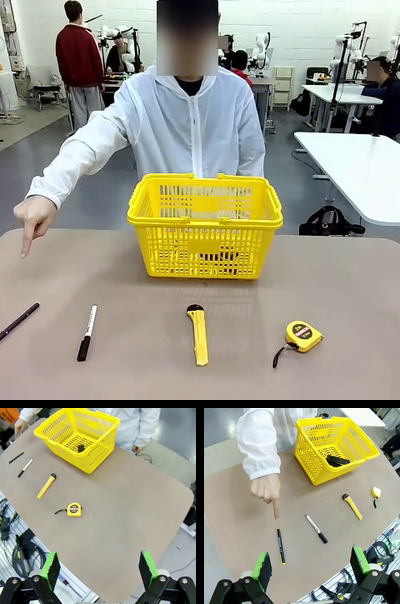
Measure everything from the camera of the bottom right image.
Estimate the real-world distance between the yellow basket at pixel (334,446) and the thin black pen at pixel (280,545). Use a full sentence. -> The yellow basket at pixel (334,446) and the thin black pen at pixel (280,545) are 61.1 cm apart.
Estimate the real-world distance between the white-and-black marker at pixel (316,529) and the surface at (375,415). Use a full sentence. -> The white-and-black marker at pixel (316,529) and the surface at (375,415) are 153.4 cm apart.
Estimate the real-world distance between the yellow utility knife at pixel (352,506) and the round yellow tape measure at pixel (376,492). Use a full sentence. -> The yellow utility knife at pixel (352,506) and the round yellow tape measure at pixel (376,492) are 20.5 cm apart.
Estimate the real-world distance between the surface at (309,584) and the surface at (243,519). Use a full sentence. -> The surface at (309,584) and the surface at (243,519) are 34.5 cm apart.
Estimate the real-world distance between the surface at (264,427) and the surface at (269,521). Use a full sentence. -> The surface at (264,427) and the surface at (269,521) are 33.3 cm apart.
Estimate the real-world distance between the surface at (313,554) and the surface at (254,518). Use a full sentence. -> The surface at (313,554) and the surface at (254,518) are 25.9 cm apart.
